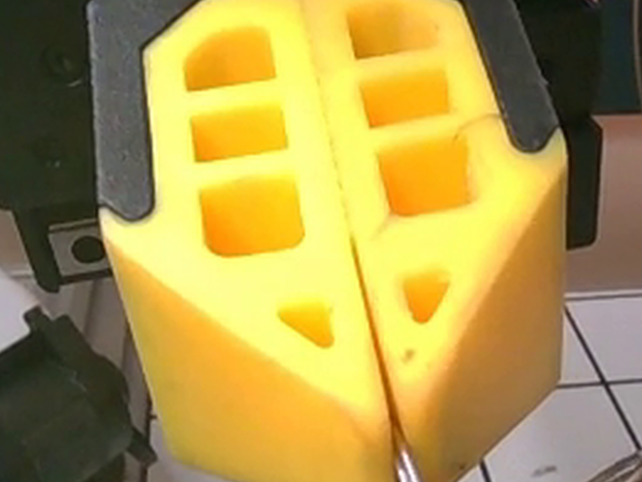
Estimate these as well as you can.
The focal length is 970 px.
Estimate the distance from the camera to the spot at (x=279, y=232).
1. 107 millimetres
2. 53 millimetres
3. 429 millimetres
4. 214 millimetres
1
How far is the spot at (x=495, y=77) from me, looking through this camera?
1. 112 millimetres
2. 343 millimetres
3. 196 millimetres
1
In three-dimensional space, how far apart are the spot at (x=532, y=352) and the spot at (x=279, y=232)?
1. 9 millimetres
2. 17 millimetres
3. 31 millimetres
3
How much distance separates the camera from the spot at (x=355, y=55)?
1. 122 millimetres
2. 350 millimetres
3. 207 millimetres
1
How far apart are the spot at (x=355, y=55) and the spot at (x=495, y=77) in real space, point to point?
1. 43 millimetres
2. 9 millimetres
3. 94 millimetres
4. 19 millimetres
4
